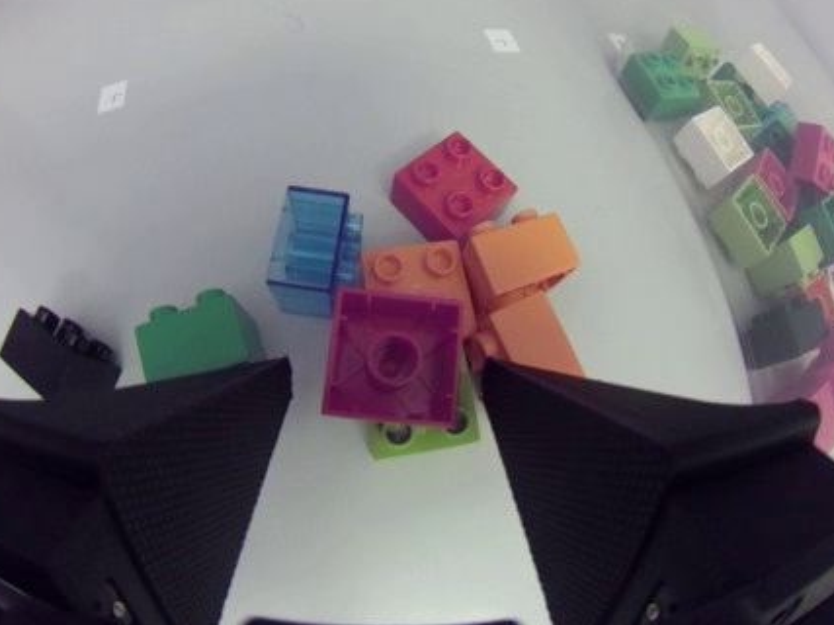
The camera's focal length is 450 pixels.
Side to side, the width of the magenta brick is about 3.1 centimetres.
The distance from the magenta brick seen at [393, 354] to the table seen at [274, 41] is 16.5 centimetres.
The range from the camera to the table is 19.5 centimetres.
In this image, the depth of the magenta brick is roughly 10.9 centimetres.
